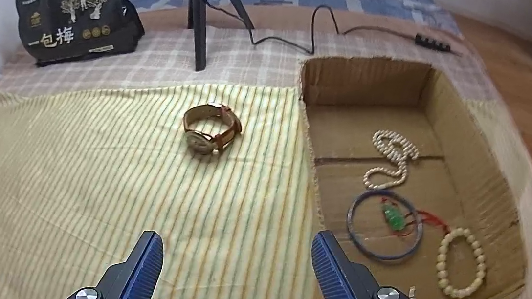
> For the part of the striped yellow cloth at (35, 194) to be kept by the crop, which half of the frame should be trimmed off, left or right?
right
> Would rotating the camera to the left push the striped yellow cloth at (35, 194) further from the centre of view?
no
